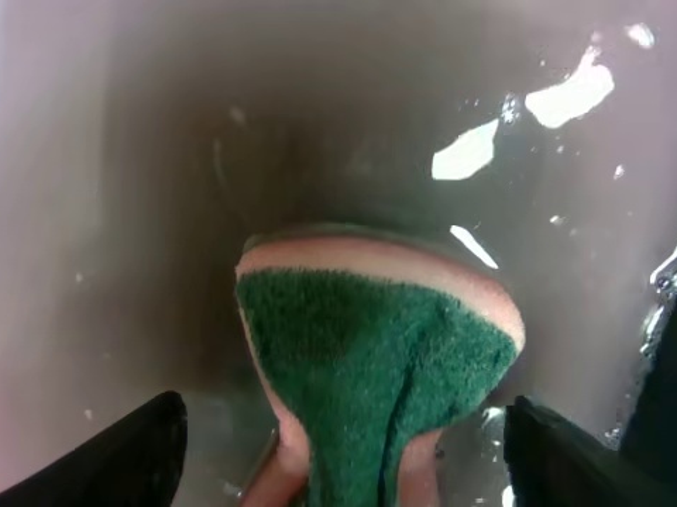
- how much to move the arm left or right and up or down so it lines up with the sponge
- 0.007 meters to the right, 0.023 meters up.
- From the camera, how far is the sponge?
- ~0.076 meters.
